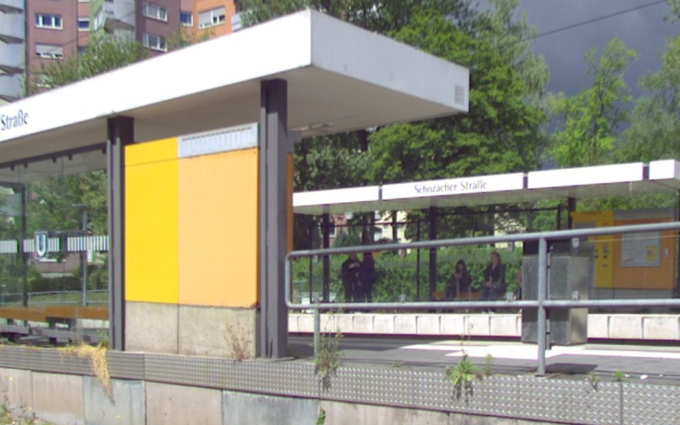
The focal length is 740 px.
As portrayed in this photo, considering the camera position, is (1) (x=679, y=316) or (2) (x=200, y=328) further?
(1) (x=679, y=316)

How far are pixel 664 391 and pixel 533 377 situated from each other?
78 cm

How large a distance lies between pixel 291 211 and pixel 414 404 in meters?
2.15

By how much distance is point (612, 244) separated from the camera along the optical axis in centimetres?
1523

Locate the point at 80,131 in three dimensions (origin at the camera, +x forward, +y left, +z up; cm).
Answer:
(879, 301, 90)

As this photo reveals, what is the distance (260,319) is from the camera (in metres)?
6.32

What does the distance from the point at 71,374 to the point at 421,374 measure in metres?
4.81

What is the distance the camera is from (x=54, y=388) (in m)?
8.38

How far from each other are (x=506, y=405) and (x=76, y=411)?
5412 mm

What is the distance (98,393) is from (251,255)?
279 cm

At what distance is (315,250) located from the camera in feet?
19.6

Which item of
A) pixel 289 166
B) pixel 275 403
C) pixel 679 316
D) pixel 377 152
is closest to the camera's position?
pixel 275 403

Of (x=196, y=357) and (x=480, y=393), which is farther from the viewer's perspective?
(x=196, y=357)

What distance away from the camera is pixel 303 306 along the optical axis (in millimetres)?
6012

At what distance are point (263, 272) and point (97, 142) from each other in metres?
3.01

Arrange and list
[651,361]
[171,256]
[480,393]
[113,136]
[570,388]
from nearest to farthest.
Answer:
[570,388]
[480,393]
[651,361]
[171,256]
[113,136]

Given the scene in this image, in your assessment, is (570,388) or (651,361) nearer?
(570,388)

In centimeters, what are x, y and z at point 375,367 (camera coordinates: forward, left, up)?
(545, -26, -112)

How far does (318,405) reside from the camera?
5707mm

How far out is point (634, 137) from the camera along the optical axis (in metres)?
37.3

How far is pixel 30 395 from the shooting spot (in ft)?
28.8

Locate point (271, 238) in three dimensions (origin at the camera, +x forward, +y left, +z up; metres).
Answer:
(6.28, 0.58, -0.22)

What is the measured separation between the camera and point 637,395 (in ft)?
13.5
